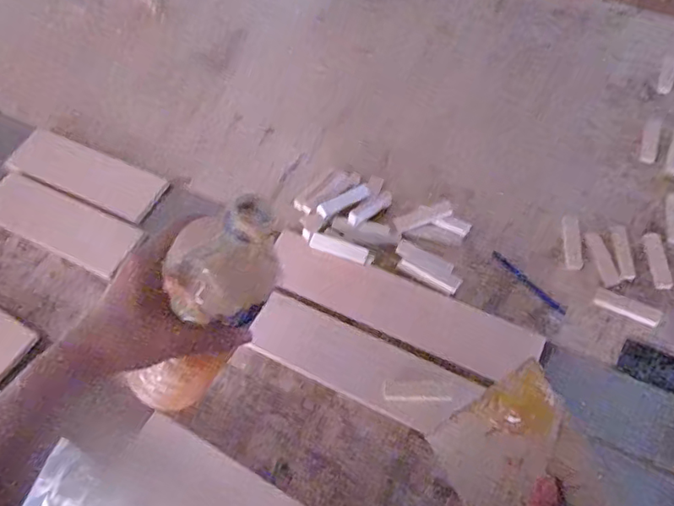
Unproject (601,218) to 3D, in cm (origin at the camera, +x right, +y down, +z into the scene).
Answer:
(41.7, -5.4, 82.8)

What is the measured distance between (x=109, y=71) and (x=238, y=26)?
27.6 cm

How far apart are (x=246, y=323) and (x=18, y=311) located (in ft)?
1.761

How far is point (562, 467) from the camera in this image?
0.639m

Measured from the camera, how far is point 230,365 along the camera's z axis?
2.433ft

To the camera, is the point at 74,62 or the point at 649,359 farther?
the point at 74,62

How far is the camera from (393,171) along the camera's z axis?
35.33 inches

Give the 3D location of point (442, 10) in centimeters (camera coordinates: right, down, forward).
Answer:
(22.2, -50.8, 113.4)

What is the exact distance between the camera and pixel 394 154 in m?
0.926

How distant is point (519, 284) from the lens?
0.784 meters

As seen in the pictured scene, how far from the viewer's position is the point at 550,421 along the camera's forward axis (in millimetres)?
660

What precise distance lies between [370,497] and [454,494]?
103mm

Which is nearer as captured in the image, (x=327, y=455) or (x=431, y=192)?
(x=327, y=455)

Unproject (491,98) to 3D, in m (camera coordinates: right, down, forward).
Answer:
(0.291, -0.289, 1.003)

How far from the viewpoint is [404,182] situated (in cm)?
88.2

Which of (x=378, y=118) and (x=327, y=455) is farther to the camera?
(x=378, y=118)

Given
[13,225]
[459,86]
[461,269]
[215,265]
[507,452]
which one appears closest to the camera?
[215,265]

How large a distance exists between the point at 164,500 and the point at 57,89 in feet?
3.239

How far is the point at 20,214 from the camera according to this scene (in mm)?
903

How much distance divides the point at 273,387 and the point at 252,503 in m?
0.742

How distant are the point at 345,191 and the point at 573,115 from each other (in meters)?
0.449

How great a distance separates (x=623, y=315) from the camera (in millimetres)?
735

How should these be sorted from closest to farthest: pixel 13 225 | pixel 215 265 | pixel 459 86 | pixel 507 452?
pixel 215 265 < pixel 507 452 < pixel 13 225 < pixel 459 86
